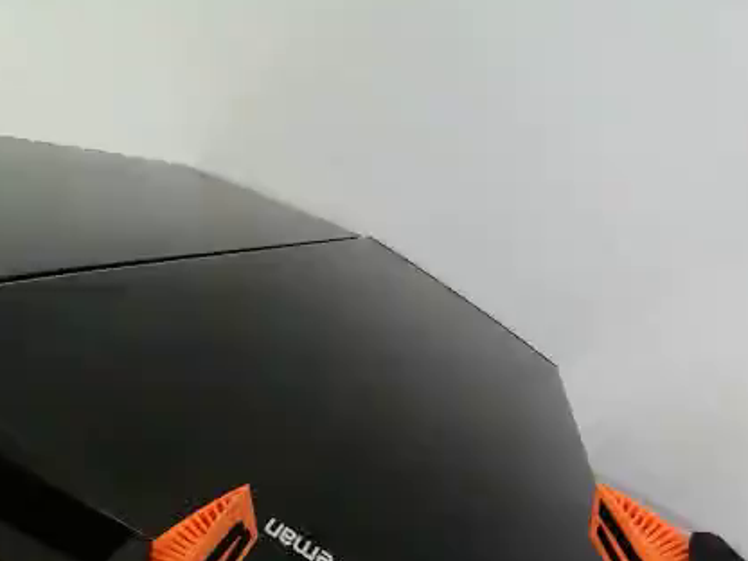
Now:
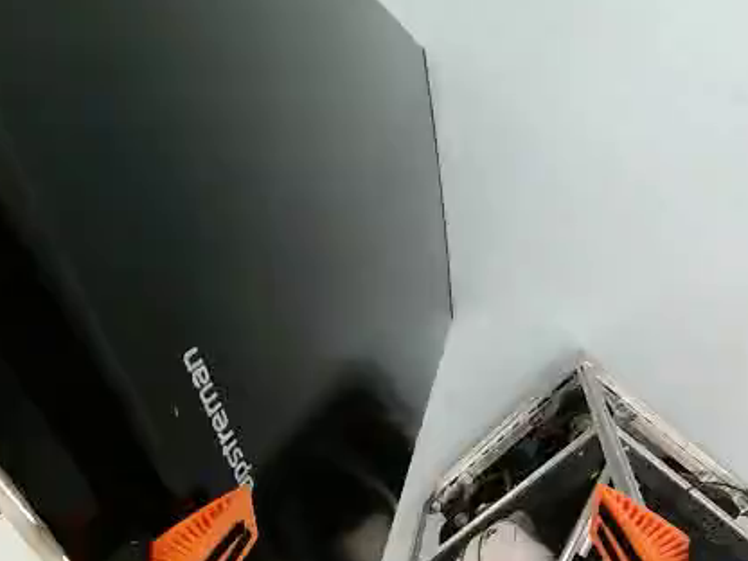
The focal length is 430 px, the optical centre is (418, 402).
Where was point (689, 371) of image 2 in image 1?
[668, 463]
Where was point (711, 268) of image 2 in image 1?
[660, 372]
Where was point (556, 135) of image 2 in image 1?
[496, 286]
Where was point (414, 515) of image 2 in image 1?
out of view
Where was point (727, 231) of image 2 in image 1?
[665, 340]
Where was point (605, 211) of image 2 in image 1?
[552, 338]
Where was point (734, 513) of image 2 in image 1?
out of view
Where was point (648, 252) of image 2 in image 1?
[599, 366]
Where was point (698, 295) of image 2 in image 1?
[656, 396]
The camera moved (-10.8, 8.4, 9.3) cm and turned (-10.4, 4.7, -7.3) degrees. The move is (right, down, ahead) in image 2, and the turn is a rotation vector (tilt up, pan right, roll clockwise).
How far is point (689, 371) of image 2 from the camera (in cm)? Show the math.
Match in image 1: (668, 463)
Lens distortion: small
Corrected for the turn = (668, 463) rotated by (10.4, -4.7, 7.3) degrees = (615, 411)
Parallax in x = 615 − 689 = -74 px
Pixels from centre = 615 − 418 = 197 px
Depth = (focal length × move right − pixels from centre × move ahead) ÷ parallax = (430 × (-10.8) − 197 × 9.3) ÷ (-74) = (-4644 − 1832.1) ÷ (-74) = -6476.1 ÷ (-74) = 87.5 cm
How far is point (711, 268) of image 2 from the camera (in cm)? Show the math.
Match in image 1: (660, 372)
Lens distortion: small
Corrected for the turn = (660, 372) rotated by (10.4, -4.7, 7.3) degrees = (627, 324)
Parallax in x = 627 − 711 = -84 px
Pixels from centre = 627 − 418 = 209 px
Depth = (focal length × move right − pixels from centre × move ahead) ÷ parallax = (430 × (-10.8) − 209 × 9.3) ÷ (-84) = (-4644 − 1943.7) ÷ (-84) = -6587.7 ÷ (-84) = 78.4 cm
